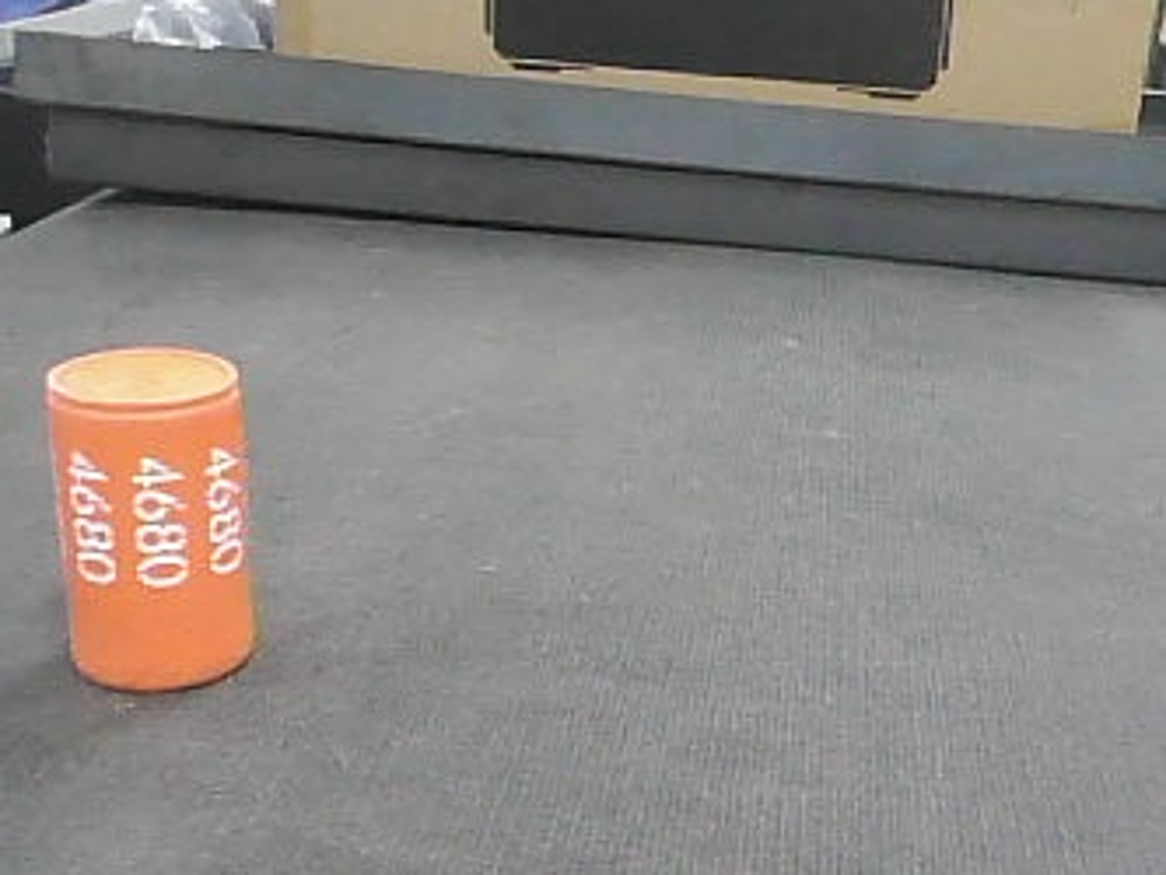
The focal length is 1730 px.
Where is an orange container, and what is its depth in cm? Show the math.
Location: (145, 421)
Endpoints: (139, 347), (172, 688)
Size in pixels = sqrt((172 - 139)**2 + (688 - 347)**2) = 343 px
Actual size ~ 9.0 cm
Distance = focal length * actual size / size in pixels = 1730 * 9.0 / 343 = 45.4 cm
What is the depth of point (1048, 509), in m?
0.620
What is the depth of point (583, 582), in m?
0.532
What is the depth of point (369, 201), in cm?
91.9
